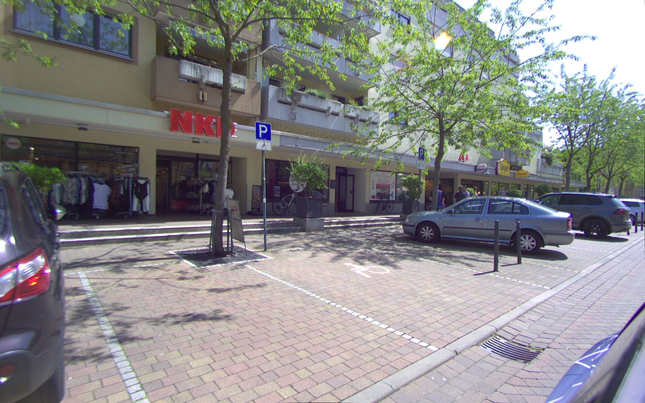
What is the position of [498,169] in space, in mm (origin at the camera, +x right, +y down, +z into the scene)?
(12885, -1953, 23909)

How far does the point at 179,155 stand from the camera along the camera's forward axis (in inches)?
527

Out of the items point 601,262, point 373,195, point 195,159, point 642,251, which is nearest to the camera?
point 601,262

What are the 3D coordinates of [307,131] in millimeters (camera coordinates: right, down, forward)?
(-505, -2969, 15626)

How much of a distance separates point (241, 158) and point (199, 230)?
17.2ft

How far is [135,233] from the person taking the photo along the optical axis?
331 inches

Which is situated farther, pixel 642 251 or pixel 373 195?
pixel 373 195

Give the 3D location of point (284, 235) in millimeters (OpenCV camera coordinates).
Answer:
(-1030, 1112, 10242)

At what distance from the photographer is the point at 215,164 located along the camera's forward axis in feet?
51.1

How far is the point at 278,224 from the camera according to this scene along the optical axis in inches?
438

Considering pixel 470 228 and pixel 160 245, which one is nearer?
pixel 160 245

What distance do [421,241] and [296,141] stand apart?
581 centimetres

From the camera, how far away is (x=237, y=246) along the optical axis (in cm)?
810

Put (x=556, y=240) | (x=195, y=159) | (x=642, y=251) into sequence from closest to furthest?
(x=556, y=240)
(x=642, y=251)
(x=195, y=159)

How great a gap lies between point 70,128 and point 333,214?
34.6 ft

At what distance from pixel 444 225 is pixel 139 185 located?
920 centimetres

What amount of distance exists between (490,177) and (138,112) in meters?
26.9

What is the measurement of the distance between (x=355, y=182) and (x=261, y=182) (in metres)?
6.35

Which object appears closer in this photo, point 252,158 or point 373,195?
point 252,158

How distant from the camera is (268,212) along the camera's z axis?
14.4 metres

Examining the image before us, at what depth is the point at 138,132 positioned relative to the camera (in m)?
10.4

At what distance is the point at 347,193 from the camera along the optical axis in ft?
63.5

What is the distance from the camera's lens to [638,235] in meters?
13.0
